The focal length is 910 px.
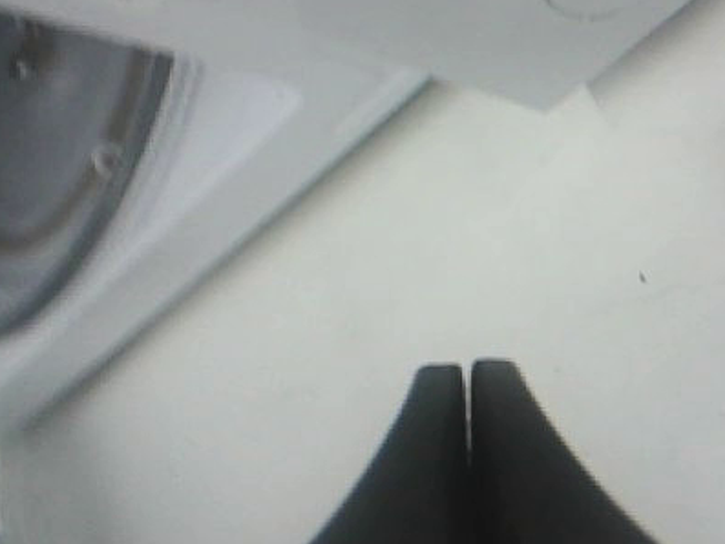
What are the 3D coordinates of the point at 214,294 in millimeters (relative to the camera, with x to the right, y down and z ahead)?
(-49, 7, 314)

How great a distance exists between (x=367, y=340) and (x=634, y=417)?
3.35 inches

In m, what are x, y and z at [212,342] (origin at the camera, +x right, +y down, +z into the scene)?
(-0.049, 0.023, 0.311)

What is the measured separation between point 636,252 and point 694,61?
0.047m

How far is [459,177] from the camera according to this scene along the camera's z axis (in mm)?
248

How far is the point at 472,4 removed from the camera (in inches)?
6.63

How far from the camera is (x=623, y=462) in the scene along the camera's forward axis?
0.203 metres

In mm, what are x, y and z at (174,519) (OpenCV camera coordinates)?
(-60, 79, 311)

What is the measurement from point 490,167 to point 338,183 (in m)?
0.059

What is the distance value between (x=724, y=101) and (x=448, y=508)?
145 mm

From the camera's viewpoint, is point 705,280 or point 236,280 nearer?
point 705,280

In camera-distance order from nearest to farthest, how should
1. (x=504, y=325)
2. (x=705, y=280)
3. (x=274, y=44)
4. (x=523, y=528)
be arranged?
(x=523, y=528) → (x=274, y=44) → (x=705, y=280) → (x=504, y=325)

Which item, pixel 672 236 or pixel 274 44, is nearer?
pixel 274 44

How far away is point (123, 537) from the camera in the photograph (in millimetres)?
330

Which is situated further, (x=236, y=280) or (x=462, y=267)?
(x=236, y=280)

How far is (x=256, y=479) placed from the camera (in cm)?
28.6

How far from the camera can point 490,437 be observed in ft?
0.321

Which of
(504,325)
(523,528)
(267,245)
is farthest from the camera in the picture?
(267,245)

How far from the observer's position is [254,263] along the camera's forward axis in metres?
0.302

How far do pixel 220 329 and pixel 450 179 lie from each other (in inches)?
4.03

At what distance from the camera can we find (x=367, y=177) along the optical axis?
0.898 feet

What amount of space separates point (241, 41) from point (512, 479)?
105 millimetres

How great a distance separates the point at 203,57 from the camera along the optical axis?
0.552ft
